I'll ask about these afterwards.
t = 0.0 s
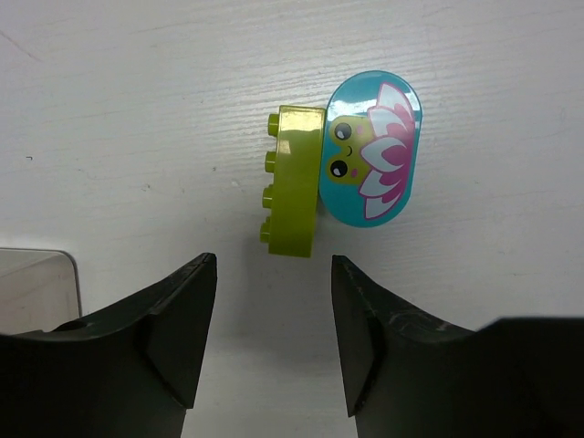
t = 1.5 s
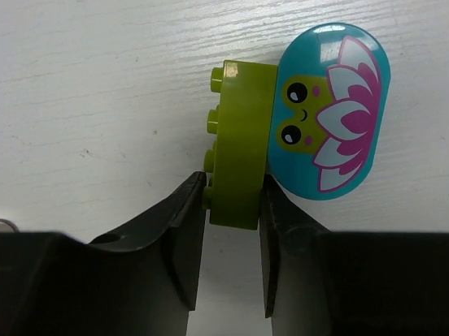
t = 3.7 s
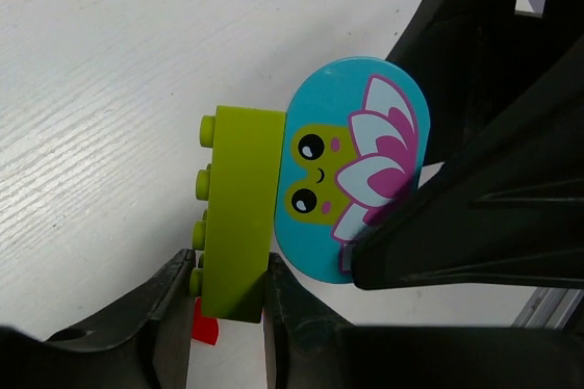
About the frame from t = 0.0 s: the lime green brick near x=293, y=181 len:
63 millimetres.
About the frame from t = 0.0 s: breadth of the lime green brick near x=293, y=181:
19 millimetres.
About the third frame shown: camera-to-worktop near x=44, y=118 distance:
254 millimetres.
